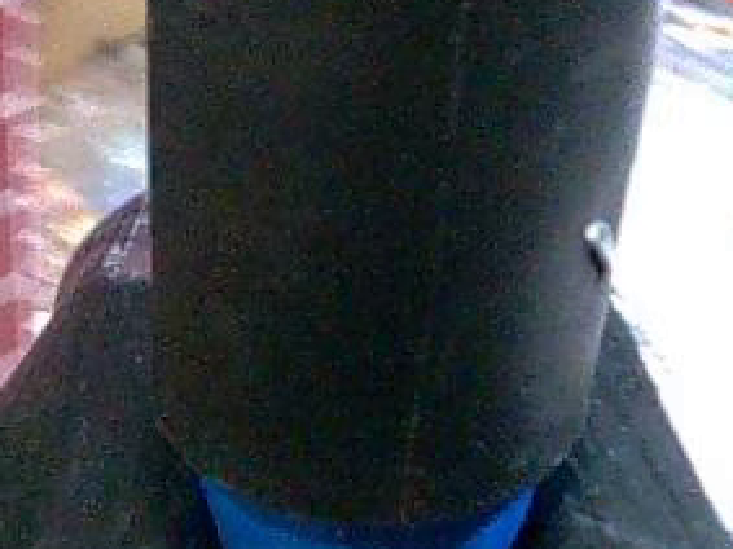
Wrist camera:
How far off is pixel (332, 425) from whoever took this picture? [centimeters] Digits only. 5.5
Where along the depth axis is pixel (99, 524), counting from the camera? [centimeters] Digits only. 5.6
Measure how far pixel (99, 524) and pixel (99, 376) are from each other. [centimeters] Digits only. 1.0
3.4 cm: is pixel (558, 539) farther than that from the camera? Yep
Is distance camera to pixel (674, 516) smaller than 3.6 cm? Nope
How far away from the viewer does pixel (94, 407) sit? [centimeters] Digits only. 6.1
